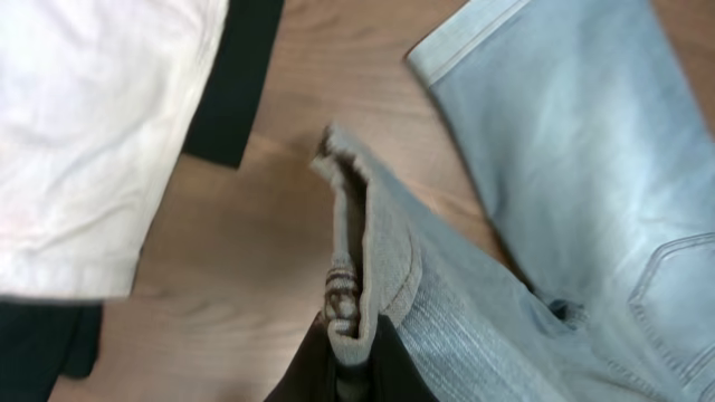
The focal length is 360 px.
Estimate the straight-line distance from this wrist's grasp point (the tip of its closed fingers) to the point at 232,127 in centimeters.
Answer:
26.9

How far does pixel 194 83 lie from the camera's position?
305mm

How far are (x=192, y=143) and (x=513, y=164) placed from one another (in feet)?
0.974

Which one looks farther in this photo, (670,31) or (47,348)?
(670,31)

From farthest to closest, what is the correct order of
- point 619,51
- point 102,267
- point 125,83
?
point 619,51 > point 102,267 > point 125,83

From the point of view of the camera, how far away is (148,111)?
0.991 ft

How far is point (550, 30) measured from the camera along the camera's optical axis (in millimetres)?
337

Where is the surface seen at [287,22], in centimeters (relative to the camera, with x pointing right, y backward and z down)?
(-6.3, -31.5, -15.6)

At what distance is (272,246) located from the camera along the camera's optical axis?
0.339 metres

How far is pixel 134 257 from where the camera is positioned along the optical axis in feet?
1.063

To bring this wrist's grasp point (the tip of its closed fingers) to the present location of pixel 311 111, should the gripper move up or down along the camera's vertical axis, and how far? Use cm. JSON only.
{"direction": "up", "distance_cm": 11.6}

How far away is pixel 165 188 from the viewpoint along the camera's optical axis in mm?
323

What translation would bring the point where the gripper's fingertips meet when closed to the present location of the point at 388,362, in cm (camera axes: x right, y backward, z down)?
(0.6, 2.8, -0.4)

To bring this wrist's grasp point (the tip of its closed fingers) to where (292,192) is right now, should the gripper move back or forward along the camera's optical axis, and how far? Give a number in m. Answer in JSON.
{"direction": "forward", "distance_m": 0.239}

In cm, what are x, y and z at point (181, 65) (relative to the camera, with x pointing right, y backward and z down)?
(-14.7, -29.9, -11.3)

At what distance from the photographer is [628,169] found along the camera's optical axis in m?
0.352

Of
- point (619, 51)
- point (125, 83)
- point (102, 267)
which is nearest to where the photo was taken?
point (125, 83)

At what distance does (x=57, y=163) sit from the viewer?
29.5 centimetres

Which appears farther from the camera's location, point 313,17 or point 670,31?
point 670,31

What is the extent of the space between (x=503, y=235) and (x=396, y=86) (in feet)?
0.581

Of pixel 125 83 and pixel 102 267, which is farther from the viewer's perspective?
pixel 102 267

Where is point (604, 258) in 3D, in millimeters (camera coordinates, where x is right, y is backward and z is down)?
(247, -361, 57)

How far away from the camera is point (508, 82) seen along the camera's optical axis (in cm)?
34.0

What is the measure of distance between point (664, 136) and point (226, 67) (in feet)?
1.373

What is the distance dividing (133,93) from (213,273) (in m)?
0.169

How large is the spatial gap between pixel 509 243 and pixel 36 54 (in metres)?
0.429

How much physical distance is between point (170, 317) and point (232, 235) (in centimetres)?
9.9
